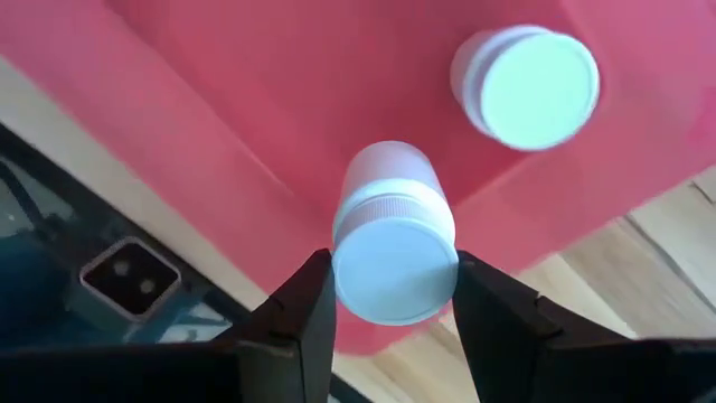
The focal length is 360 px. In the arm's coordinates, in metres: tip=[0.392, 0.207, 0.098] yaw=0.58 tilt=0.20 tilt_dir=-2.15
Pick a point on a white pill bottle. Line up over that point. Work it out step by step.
White pill bottle: at (391, 191)
Spot straight below the gripper: (398, 262)
Gap right in the image ≈ -0.004 m
Gap up in the image ≈ 0.019 m
Image right, in the arm's axes = (cos(yaw), sin(yaw)) = (cos(0.58), sin(0.58)) = (0.836, 0.548)
Image up, in the arm's axes = (-sin(yaw), cos(yaw)) = (-0.548, 0.836)
Move = gap right · image right + gap up · image up = -0.004 · (0.836, 0.548) + 0.019 · (-0.548, 0.836) = (-0.014, 0.014) m
Target = tip + move = (0.392, 0.207) + (-0.014, 0.014) = (0.378, 0.221) m
Distance to move = √((-0.014)² + 0.014²) = 0.01980 m
Lined up already (within 0.02 m)? 0.01980 < 0.02, so yes
